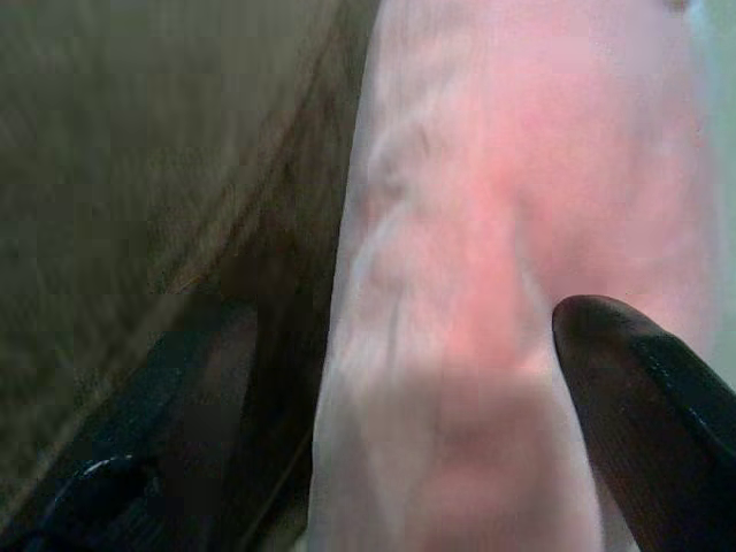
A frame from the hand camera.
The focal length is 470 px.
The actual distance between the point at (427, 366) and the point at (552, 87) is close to 78 mm.
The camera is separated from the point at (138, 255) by 113 mm.
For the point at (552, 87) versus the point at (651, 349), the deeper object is the point at (552, 87).
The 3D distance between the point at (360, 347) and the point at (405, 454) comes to 24 mm.
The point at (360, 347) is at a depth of 99 mm.
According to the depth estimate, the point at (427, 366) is 87 mm from the camera.
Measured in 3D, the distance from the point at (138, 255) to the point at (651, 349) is 109 mm.
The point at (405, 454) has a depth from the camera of 85 mm.
